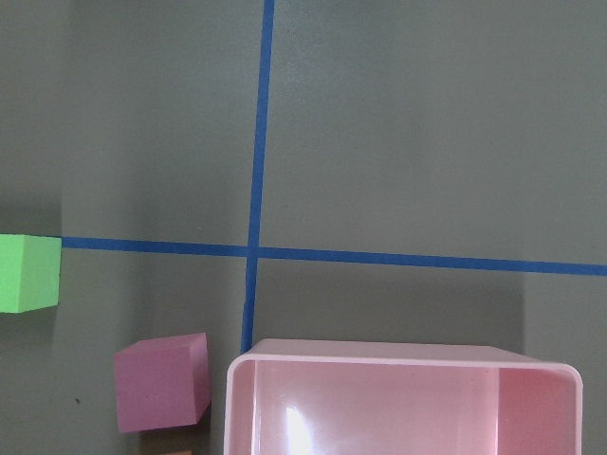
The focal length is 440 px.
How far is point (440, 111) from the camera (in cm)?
42.1
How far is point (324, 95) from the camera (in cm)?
41.8
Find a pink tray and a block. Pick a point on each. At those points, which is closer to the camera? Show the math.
Pink tray: at (304, 397), depth ≈ 40.1 cm
Block: at (161, 373), depth ≈ 33.9 cm
Depths: 33.9 < 40.1
Closer: block
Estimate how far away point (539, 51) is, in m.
0.43
